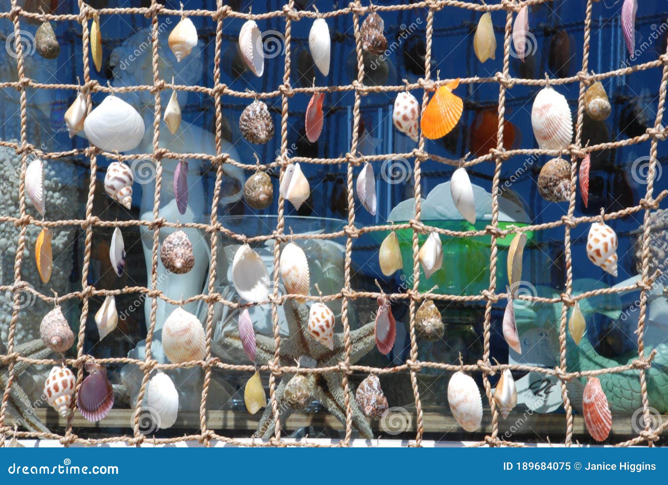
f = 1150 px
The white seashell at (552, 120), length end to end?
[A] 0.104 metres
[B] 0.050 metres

[B] 0.050 metres

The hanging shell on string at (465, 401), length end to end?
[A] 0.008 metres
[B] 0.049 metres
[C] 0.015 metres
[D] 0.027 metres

[B] 0.049 metres

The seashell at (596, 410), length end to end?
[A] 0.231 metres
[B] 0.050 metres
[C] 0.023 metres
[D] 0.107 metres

[B] 0.050 metres

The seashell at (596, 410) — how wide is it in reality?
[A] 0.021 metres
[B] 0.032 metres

[A] 0.021 metres

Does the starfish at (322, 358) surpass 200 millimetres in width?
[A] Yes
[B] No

[B] No

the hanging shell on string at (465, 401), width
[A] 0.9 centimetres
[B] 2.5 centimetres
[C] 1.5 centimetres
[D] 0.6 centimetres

[B] 2.5 centimetres

